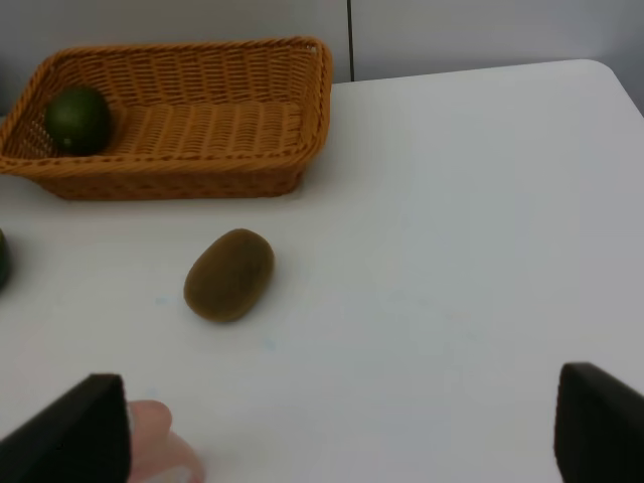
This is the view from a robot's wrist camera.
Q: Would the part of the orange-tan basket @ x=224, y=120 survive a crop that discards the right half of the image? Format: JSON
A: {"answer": "yes"}
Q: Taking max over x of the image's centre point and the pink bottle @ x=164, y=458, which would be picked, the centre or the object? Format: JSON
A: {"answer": "the centre"}
